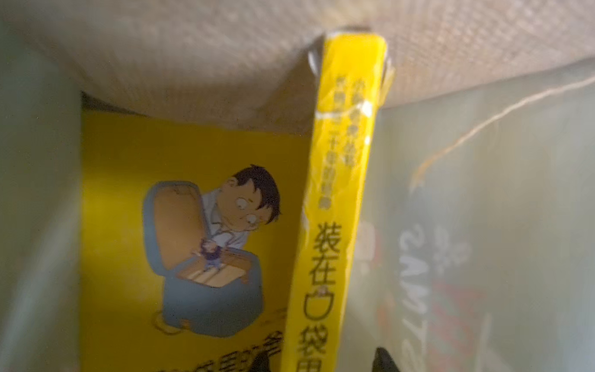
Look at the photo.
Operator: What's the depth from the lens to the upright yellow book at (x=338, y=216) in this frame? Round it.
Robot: Depth: 0.07 m.
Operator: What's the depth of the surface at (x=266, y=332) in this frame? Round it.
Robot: Depth: 0.20 m.
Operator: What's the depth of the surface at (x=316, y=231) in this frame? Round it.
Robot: Depth: 0.07 m.
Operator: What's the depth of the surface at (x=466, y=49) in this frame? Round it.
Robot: Depth: 0.07 m.
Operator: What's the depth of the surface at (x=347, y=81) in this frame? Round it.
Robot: Depth: 0.06 m.
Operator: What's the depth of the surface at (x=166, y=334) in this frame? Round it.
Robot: Depth: 0.18 m.
